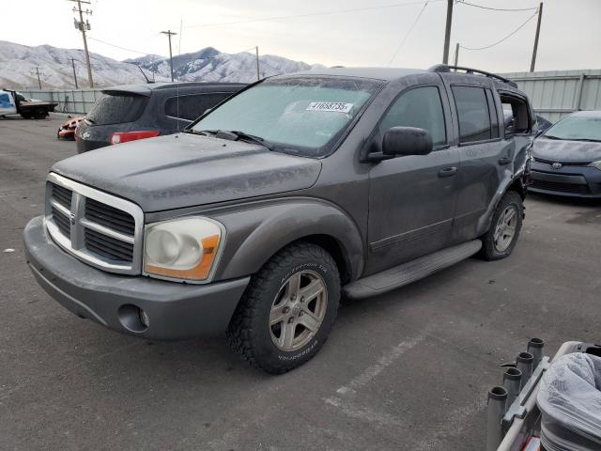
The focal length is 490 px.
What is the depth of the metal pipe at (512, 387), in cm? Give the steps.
Endpoints: (510, 367), (508, 407)
Physical span ≈ 16.4 cm
Apparent span = √((510 − 508)² + (407 − 367)²) = 40 px
Depth = focal length × physical span ÷ apparent span = 490 × 16.4 ÷ 40 = 200.9 cm
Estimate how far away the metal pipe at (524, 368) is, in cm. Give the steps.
Endpoints: (522, 351), (522, 387)
Physical span ≈ 15.5 cm
Apparent span = 387 − 351 = 36 px
Depth = focal length × physical span ÷ apparent span = 490 × 15.5 ÷ 36 = 211.0 cm
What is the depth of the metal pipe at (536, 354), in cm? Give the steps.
Endpoints: (537, 337), (534, 368)
Physical span ≈ 14.3 cm
Apparent span = √((537 − 534)² + (368 − 337)²) = 31 px
Depth = focal length × physical span ÷ apparent span = 490 × 14.3 ÷ 31 = 226.0 cm
